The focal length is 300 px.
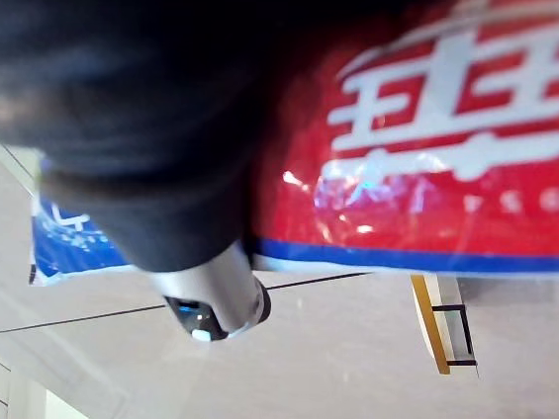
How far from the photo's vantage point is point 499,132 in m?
0.102

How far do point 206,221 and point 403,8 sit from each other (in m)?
0.065

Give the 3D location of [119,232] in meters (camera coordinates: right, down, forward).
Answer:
(-0.040, 0.006, 0.074)

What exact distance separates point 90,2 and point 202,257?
5.8cm

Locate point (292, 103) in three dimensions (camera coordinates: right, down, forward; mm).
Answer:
(3, -30, 85)

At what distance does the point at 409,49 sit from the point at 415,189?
0.121 ft

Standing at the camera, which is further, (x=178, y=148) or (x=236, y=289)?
(x=236, y=289)

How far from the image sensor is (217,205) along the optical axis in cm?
7.4

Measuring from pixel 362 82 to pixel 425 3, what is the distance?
24 mm

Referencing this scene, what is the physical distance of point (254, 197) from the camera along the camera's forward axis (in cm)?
8.9

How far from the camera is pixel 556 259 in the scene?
74 mm

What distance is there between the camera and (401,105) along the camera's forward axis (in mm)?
85

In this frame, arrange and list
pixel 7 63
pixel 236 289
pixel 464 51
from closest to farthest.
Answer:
pixel 7 63 < pixel 464 51 < pixel 236 289

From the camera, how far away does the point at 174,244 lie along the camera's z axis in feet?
0.255

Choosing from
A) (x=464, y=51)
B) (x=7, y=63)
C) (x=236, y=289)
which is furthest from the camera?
(x=236, y=289)

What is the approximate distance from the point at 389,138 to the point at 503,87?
48 mm

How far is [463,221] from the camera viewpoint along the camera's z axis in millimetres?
83

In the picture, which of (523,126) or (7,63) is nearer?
(7,63)

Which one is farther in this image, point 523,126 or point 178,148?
point 523,126

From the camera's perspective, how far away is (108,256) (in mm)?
122

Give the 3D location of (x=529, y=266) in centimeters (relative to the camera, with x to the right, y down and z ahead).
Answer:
(6.5, 1.5, 7.7)

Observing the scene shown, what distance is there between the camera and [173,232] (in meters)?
0.075

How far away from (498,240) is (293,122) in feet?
0.217
